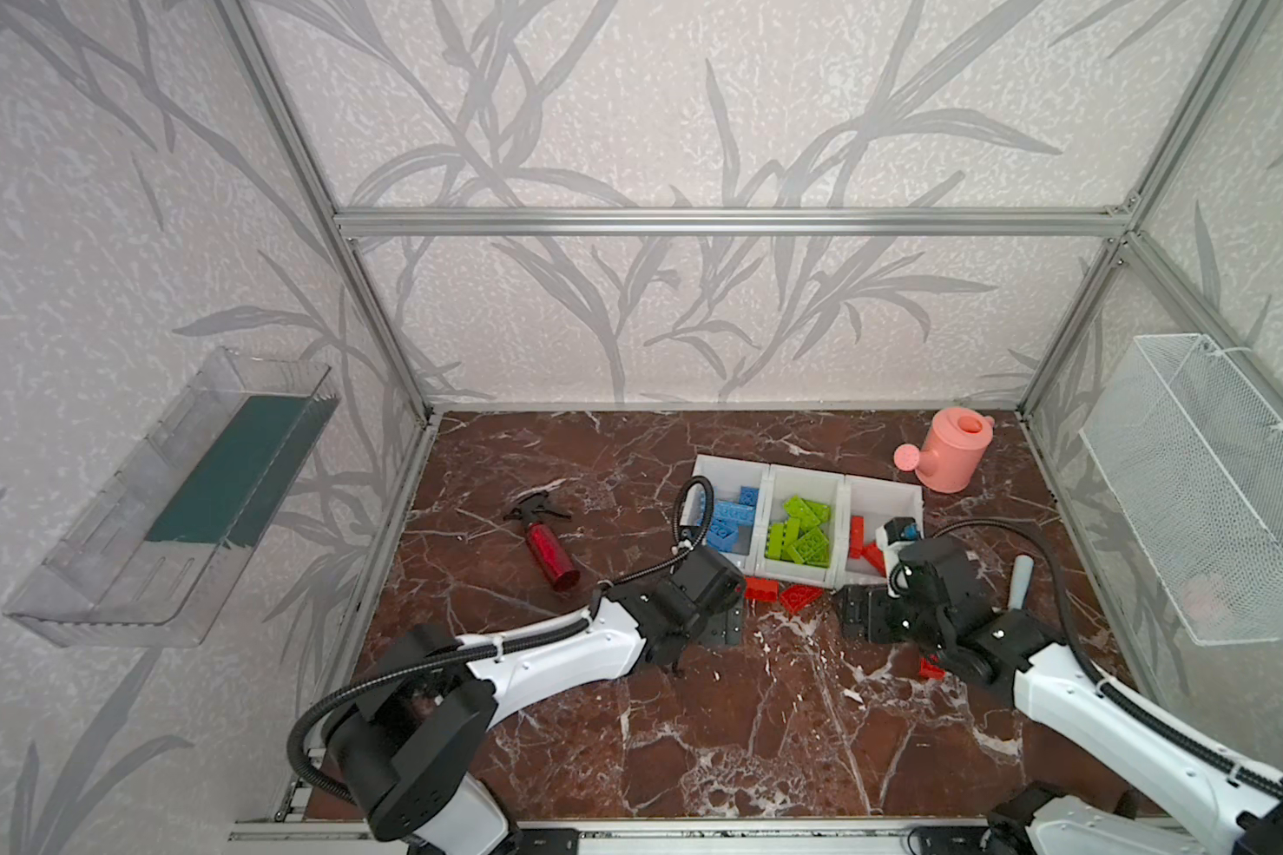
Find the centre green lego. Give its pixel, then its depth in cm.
(813, 548), 98.2 cm
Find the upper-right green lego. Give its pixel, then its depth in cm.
(797, 507), 105.8 cm
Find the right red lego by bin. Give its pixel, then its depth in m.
(794, 599), 0.953 m
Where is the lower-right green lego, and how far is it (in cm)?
(792, 551), 96.8 cm
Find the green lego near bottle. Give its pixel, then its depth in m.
(776, 532), 1.013 m
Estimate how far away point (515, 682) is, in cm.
48.4
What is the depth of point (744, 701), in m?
0.88
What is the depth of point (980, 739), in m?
0.84
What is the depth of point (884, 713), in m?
0.87
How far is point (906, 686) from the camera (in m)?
0.89
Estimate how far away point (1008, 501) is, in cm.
109.4
